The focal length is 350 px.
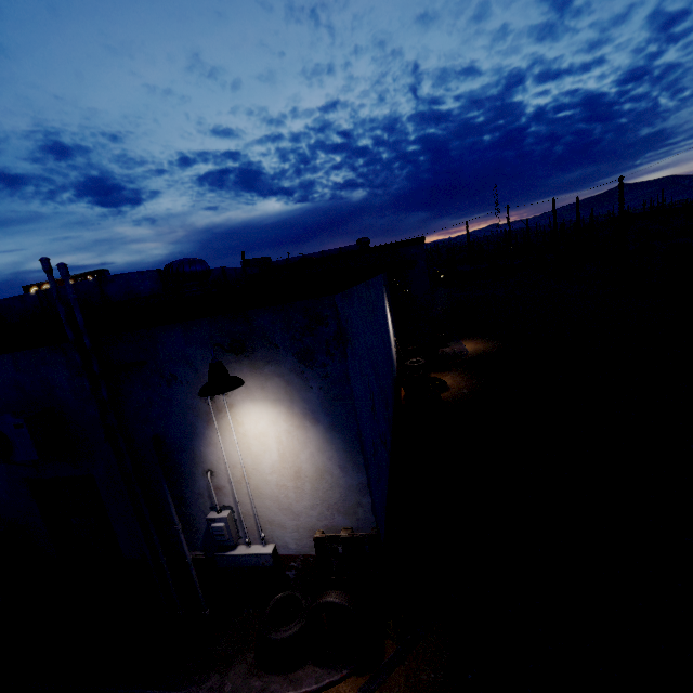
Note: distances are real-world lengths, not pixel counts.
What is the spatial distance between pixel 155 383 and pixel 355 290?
115 inches

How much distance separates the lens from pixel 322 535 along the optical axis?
4.17 metres

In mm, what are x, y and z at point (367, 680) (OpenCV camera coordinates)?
(224, 3546, 3678)

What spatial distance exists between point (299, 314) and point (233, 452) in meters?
1.94

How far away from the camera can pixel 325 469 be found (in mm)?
4090

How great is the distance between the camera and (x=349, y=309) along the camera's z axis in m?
4.40

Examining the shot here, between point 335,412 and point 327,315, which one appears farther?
point 335,412

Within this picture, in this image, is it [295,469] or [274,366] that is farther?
[295,469]

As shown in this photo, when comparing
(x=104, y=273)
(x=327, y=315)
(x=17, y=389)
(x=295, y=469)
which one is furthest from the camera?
(x=104, y=273)

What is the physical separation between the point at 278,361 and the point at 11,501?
480 centimetres

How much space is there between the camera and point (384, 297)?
36.2 feet

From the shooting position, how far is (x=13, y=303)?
5465mm

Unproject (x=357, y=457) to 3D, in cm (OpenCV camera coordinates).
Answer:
(13, 128, 399)

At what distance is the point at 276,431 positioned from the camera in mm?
4078

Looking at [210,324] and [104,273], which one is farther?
[104,273]

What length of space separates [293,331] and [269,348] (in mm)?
352

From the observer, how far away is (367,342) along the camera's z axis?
5.60m

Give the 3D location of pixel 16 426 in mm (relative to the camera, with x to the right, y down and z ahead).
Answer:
(-3974, 959, 4176)

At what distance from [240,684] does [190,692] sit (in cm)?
59

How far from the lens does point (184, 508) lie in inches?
180

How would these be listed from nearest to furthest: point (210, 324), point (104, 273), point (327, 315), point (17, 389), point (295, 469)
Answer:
point (327, 315), point (210, 324), point (295, 469), point (17, 389), point (104, 273)

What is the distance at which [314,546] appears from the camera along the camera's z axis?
4176 millimetres

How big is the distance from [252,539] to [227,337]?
2.69 m
